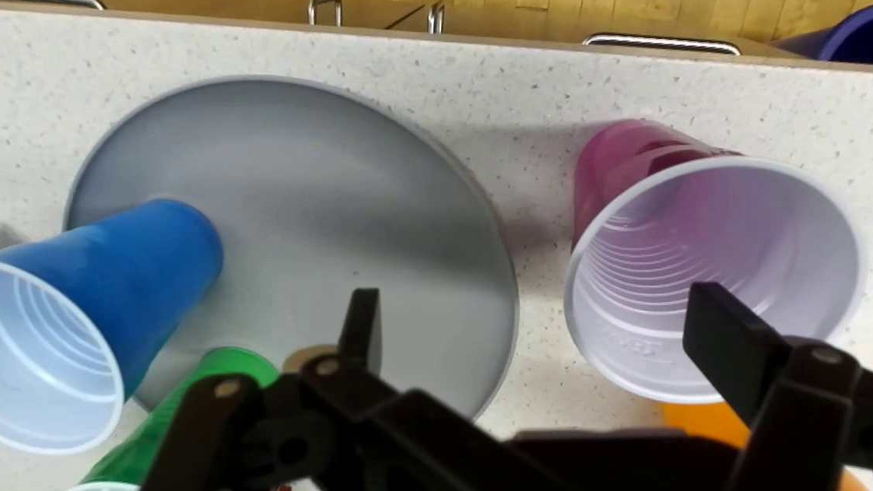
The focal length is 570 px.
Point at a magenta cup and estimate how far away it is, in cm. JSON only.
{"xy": [696, 212], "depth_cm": 26.6}
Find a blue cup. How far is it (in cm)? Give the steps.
Pixel: (122, 272)
Opposite edges: (51, 238), (108, 435)
Size in the image = √((108 - 51)² + (435 - 238)²) = 205 px
Real size ≈ 8.4 cm
Depth = focal length · real size / size in the image = 570 · 8.4 / 205 = 23.4 cm
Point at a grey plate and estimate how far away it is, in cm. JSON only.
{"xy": [344, 206], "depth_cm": 31.0}
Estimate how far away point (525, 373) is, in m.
0.352
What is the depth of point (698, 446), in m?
0.090
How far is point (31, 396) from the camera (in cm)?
26.0
